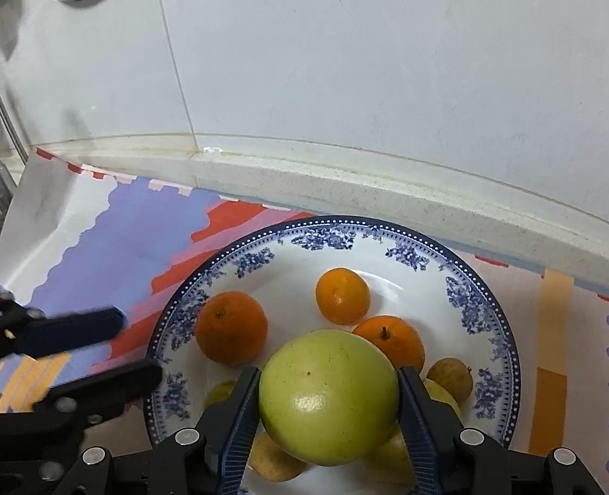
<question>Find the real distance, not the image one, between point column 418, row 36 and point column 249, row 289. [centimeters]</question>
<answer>19.2 centimeters</answer>
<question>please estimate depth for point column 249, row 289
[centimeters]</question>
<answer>21.9 centimeters</answer>
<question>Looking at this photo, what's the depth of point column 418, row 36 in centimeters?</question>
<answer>15.4 centimeters</answer>
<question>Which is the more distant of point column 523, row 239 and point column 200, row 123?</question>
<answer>point column 200, row 123</answer>
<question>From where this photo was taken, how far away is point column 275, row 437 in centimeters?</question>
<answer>9.1 centimeters</answer>
